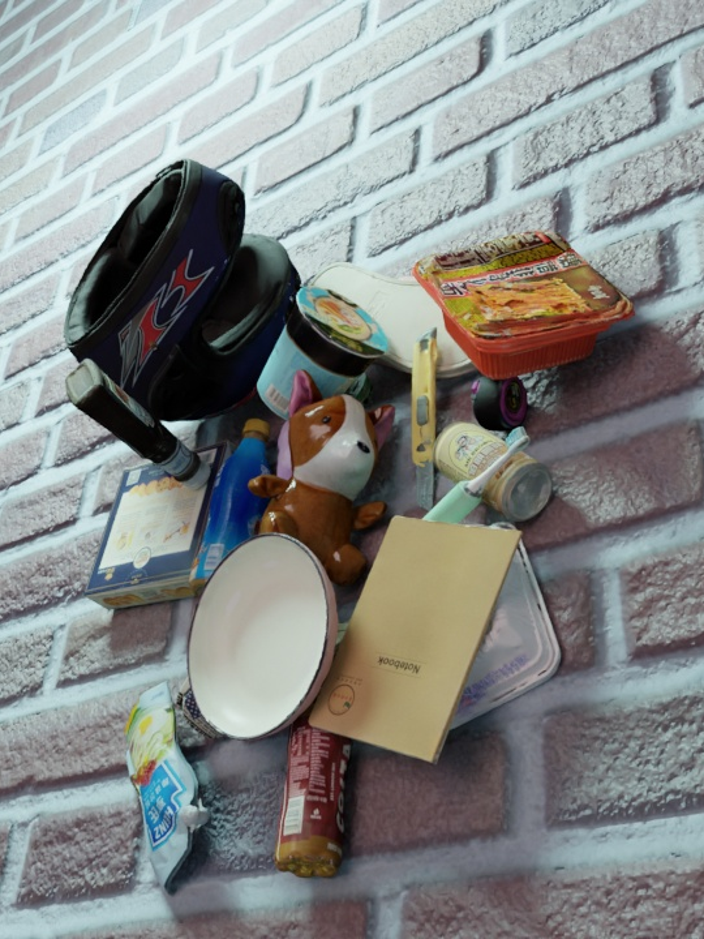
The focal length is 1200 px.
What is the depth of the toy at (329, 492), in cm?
120.3
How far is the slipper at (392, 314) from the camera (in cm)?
131.2
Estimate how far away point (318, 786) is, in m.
1.034
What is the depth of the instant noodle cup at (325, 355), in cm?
127.2
